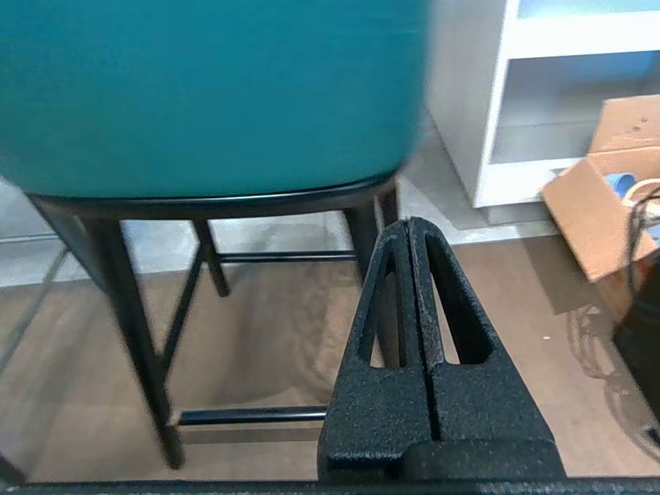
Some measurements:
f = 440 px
<question>Can you measure the white shelves @ column 591, row 82 to the cardboard box @ column 627, row 179? Reply in plain English.</question>
<answer>Taking depth into account, the white shelves @ column 591, row 82 and the cardboard box @ column 627, row 179 are 40.0 cm apart.</answer>
<question>the white shelves @ column 591, row 82 or the cardboard box @ column 627, row 179 nearer to camera
Reply in plain English.</question>
<answer>When the white shelves @ column 591, row 82 and the cardboard box @ column 627, row 179 are compared by distance to the camera, the closer is the cardboard box.</answer>
<question>Is pixel column 623, row 357 or is pixel column 531, row 122 the farther one from the camera? Reply in plain English.</question>
<answer>Checking pixel column 623, row 357 against pixel column 531, row 122, the farther from the camera turns out to be pixel column 531, row 122.</answer>
<question>Which one is more in the foreground, pixel column 655, row 226 or pixel column 67, row 51? Reply in plain English.</question>
<answer>Out of pixel column 655, row 226 and pixel column 67, row 51, closest to the camera is pixel column 67, row 51.</answer>
<question>From where this photo was taken, how far away is pixel column 547, row 77? Reply in plain English.</question>
<answer>The image puts pixel column 547, row 77 at a depth of 114.7 cm.</answer>
